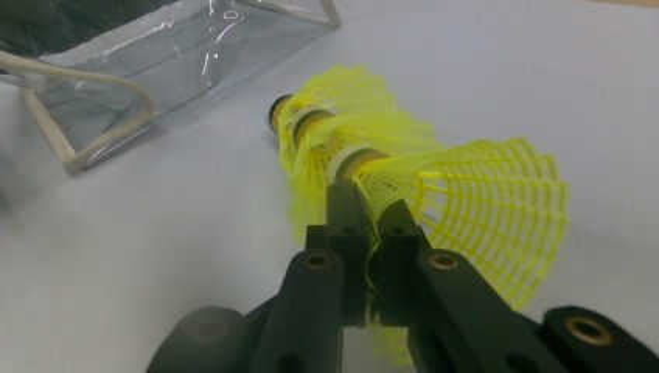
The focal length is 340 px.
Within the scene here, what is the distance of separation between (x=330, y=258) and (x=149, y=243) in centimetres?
13.9

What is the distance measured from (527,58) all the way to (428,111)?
84 mm

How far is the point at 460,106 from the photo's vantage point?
0.669 feet

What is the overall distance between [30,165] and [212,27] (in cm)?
21.9

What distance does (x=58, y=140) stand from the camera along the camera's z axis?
24.0 centimetres

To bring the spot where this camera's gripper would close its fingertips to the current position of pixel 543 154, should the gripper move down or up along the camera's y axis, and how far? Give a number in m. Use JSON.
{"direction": "up", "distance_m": 0.022}

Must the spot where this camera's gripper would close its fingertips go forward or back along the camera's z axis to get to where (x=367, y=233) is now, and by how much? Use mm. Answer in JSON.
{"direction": "back", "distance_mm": 31}

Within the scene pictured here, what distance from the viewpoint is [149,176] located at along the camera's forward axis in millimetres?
211

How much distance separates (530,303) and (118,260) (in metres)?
0.181

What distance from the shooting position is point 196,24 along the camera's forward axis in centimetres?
37.9

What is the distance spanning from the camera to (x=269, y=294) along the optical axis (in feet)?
0.460

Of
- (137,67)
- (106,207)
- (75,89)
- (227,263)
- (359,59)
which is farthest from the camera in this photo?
(137,67)

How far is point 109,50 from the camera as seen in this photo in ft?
1.239

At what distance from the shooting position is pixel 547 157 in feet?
0.519

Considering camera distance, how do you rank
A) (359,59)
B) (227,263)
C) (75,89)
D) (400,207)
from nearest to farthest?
(400,207) → (227,263) → (359,59) → (75,89)

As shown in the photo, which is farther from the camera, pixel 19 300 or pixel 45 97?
pixel 45 97

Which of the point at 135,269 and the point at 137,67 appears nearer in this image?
the point at 135,269

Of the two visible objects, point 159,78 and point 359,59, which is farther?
point 159,78

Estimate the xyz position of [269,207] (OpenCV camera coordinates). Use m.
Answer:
(-0.031, 0.011, 0.176)

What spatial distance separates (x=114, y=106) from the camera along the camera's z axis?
0.887 feet

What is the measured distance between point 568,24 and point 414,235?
0.261 metres

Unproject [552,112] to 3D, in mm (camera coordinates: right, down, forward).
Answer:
(124, -41, 186)

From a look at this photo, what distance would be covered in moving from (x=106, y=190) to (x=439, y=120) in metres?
0.208

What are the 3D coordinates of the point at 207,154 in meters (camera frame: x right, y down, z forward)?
(-0.077, -0.020, 0.215)

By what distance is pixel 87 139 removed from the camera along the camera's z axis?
24.2 cm

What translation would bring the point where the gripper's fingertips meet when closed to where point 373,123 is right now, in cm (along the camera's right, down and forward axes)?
(1.3, -3.7, 5.2)

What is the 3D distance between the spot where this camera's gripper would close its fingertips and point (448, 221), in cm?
4.1
